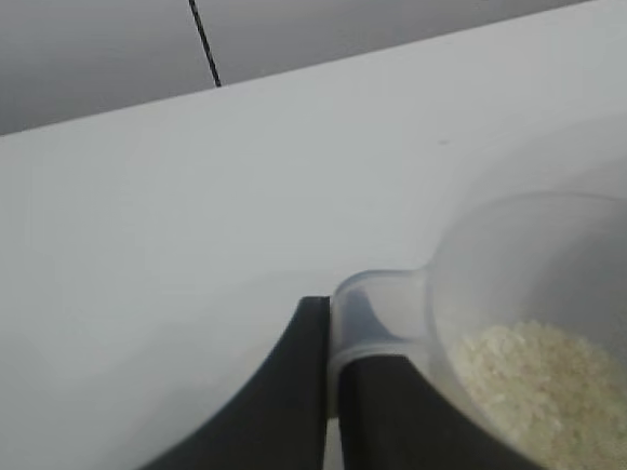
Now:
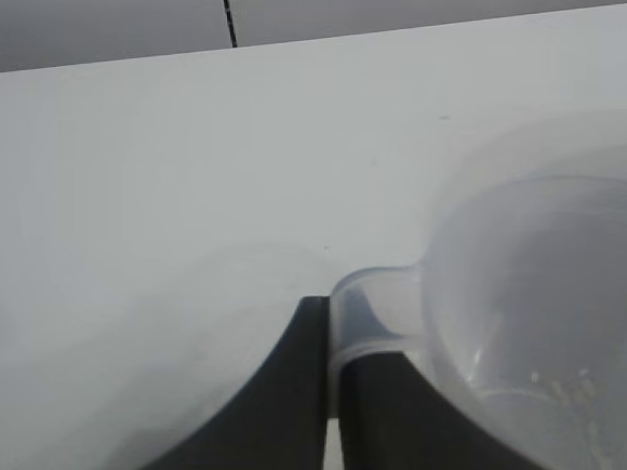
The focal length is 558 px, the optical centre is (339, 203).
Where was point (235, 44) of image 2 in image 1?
[218, 84]
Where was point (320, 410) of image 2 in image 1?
on the gripper
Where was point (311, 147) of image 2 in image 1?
[305, 186]
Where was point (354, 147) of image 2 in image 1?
[349, 181]
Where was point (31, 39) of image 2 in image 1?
[12, 103]
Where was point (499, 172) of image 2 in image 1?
[508, 191]
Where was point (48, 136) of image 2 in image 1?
[30, 205]
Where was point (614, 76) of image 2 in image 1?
[618, 72]
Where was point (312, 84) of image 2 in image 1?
[301, 118]
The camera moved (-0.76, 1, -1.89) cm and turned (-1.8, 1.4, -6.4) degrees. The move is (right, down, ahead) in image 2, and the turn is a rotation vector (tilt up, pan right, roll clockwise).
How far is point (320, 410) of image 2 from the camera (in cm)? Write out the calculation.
In image 1: it moves with the camera, so can't triangulate
Depth by eye ~ 7.6 cm
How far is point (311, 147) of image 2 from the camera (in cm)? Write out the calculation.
In image 1: (305, 186)
Lens distortion: small
Without the rotation = (305, 186) rotated by (1.8, -1.4, 6.4) degrees = (294, 164)
Parallax in x = 294 - 311 = -17 px
Pixels from centre = 294 - 339 = -45 px
Depth = (focal length * move right - pixels from centre * move ahead) / parallax = (558 * (-0.76) - (-45) * (-1.89)) / (-17) = (-424.08 - 85.05) / (-17) = -509.13 / (-17) = 29.9 cm
